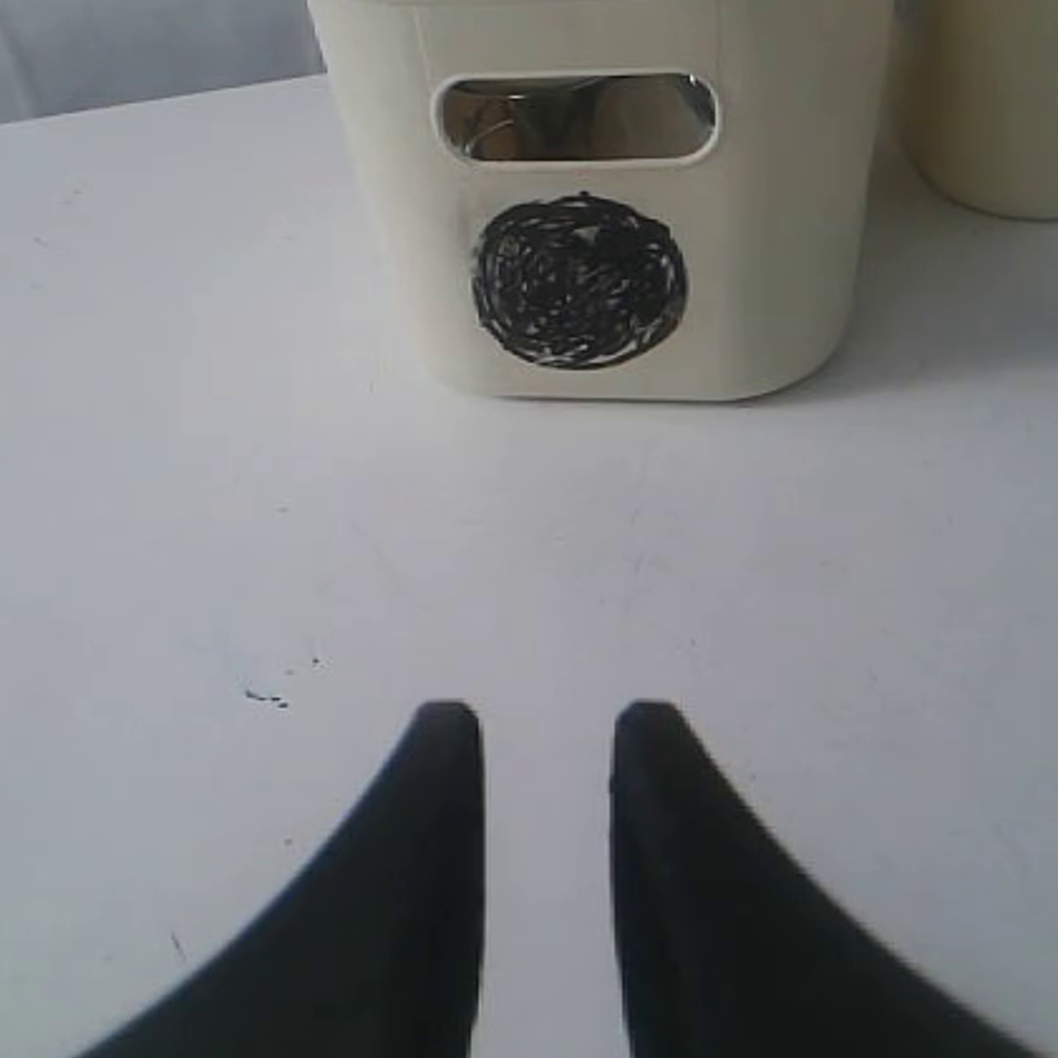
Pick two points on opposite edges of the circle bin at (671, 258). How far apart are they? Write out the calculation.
Real size ≈ 15.6 cm
Opposite edges: (353, 156), (870, 156)
Size in the image = 870 - 353 = 517 px
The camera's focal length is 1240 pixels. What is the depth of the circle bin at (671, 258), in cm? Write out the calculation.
Distance = focal length * real size / size in the image = 1240 * 15.6 / 517 = 37.4 cm
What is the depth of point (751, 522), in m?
0.374
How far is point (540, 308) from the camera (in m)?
0.397
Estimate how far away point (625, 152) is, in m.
0.389
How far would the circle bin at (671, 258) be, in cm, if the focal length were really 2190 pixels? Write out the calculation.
Distance = focal length * real size / size in the image = 2190 * 15.6 / 517 = 66.1 cm
